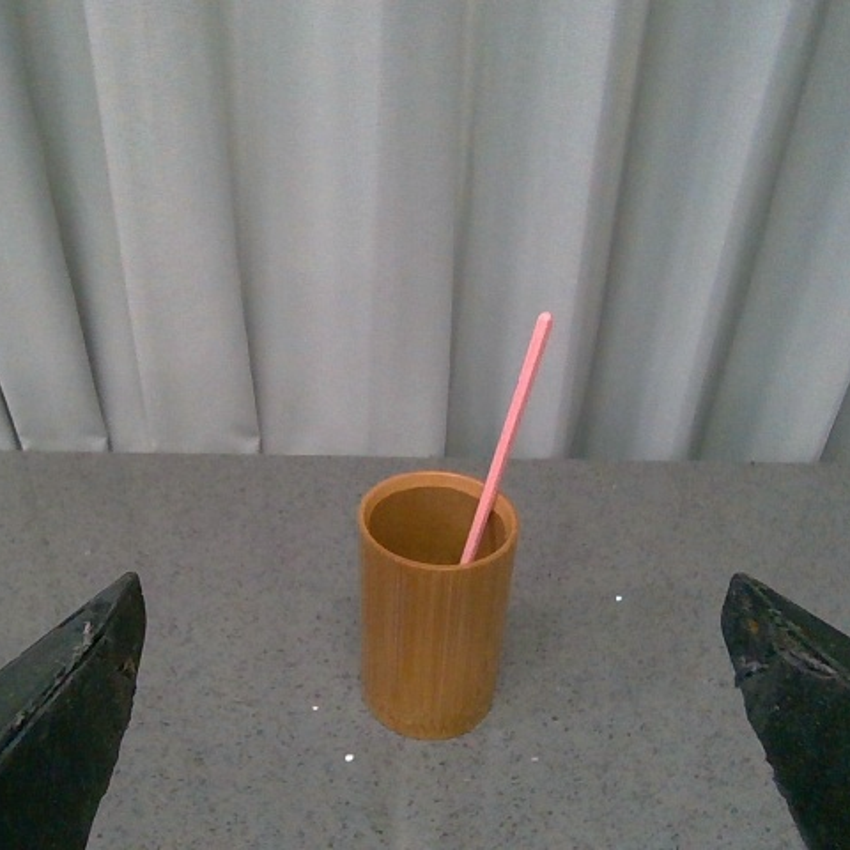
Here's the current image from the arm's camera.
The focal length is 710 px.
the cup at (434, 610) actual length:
148 mm.
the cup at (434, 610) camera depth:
345 mm.
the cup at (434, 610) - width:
76 mm.
